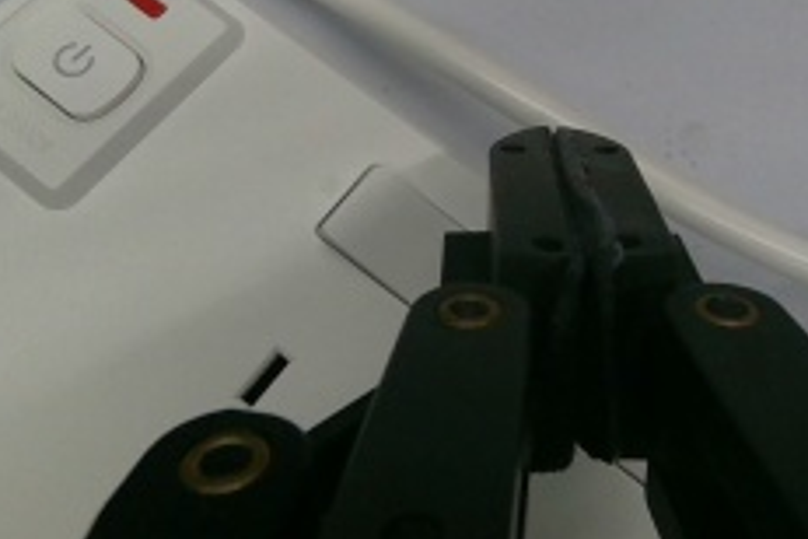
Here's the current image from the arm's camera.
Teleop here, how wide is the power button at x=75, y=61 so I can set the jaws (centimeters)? Roughly 1.2 centimetres.
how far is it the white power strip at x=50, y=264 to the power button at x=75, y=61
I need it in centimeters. Roughly 3.0 centimetres.
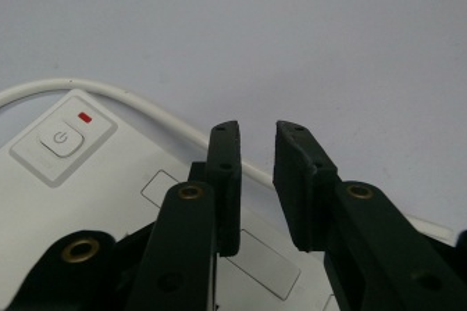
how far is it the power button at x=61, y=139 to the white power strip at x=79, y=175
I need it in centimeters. Roughly 1.9 centimetres.
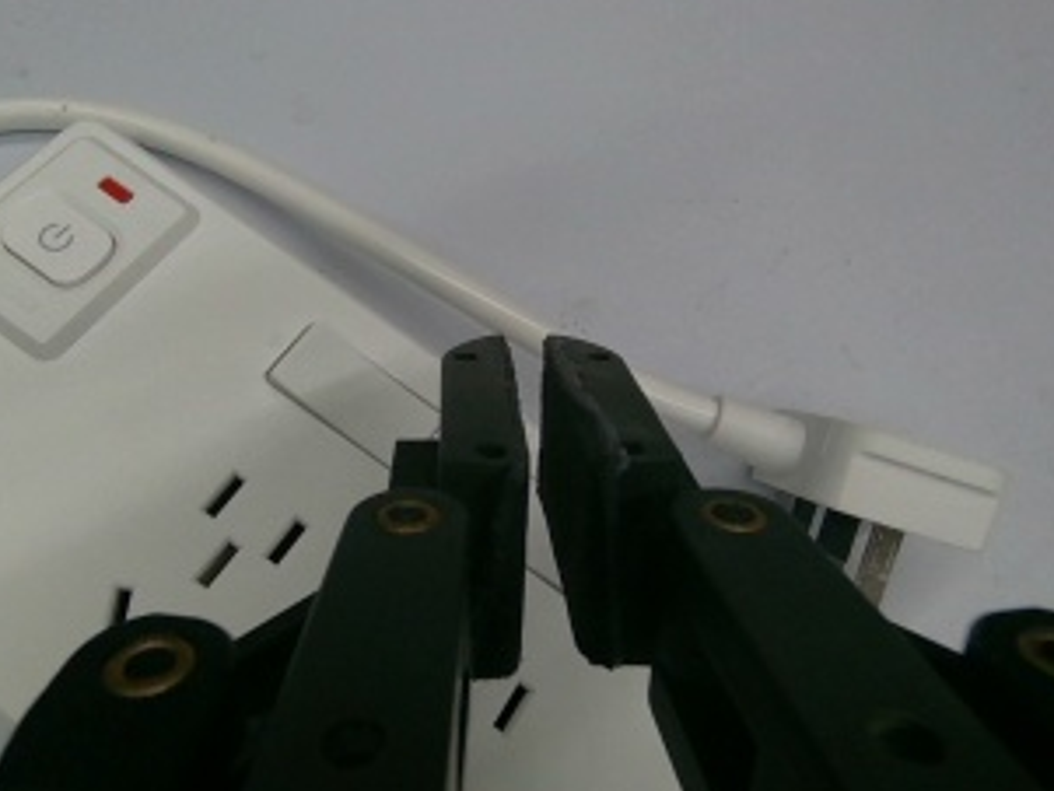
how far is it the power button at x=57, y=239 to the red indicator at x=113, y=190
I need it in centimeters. Roughly 1.4 centimetres.
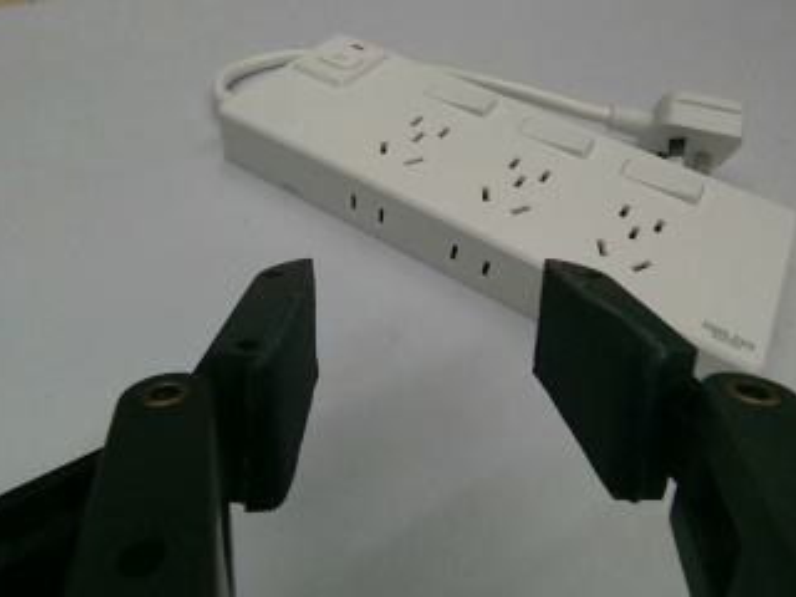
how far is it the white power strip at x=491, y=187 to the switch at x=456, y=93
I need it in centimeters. Roughly 6.1 centimetres.
